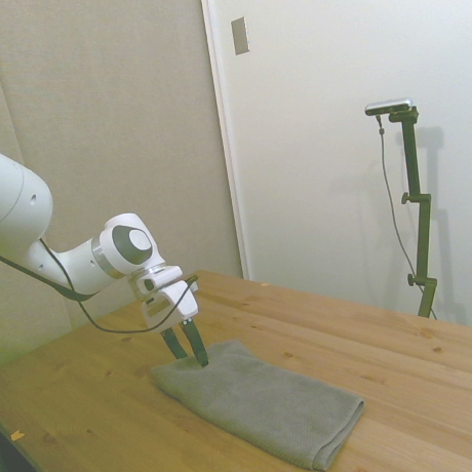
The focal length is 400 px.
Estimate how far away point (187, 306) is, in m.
0.769
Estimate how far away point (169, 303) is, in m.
0.793
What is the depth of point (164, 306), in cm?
81.6
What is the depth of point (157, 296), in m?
0.795
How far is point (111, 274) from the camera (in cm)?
74.3
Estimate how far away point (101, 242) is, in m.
0.735
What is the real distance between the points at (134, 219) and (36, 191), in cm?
29.5
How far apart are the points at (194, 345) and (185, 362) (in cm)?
9.9
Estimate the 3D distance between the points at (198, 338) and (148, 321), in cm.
16.2
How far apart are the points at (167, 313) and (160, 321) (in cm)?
5.4
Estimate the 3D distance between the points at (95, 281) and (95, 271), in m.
0.023
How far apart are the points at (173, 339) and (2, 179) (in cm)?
49.4
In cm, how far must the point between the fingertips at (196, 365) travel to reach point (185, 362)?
4.2
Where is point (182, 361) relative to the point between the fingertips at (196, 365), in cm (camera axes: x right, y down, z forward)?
-3.5, 0.1, 2.7
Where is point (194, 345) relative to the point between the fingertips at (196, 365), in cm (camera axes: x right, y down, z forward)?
0.3, -5.5, -4.3
